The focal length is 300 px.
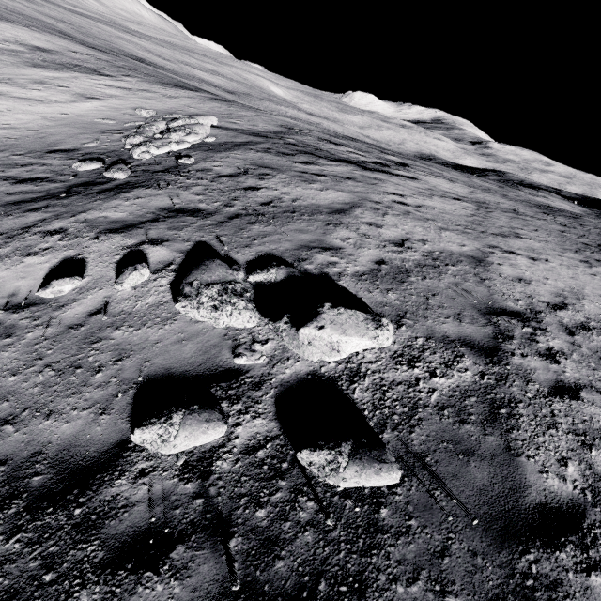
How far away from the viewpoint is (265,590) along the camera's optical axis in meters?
2.66

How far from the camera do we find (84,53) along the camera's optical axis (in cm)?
2575

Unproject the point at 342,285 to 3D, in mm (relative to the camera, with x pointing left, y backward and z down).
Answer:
(-856, -6152, -298)

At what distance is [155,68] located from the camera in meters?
50.8

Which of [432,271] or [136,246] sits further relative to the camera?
[432,271]

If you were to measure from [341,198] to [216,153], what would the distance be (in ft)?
17.9

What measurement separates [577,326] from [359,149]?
16.9 metres

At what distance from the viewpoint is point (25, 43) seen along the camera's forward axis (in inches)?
911

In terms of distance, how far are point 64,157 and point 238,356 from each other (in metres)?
12.5

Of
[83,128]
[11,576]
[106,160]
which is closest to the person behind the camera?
[11,576]

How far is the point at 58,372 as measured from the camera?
14.9 feet

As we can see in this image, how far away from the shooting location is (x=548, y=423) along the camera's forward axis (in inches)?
161

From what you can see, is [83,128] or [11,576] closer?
[11,576]

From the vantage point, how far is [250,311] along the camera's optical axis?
16.8ft

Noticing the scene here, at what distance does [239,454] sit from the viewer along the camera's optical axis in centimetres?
363

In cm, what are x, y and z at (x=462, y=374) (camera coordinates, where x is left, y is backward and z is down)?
(-251, -466, 114)

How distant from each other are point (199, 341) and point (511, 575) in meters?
4.53

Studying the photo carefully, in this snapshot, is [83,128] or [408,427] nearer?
[408,427]

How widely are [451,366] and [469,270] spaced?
12.9 feet

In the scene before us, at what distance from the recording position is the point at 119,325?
206 inches

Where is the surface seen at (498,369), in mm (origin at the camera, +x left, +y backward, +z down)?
(-3140, -4773, 1096)

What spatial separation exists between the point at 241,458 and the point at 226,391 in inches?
36.6

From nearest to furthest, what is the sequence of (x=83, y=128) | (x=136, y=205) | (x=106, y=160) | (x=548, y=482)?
(x=548, y=482)
(x=136, y=205)
(x=106, y=160)
(x=83, y=128)
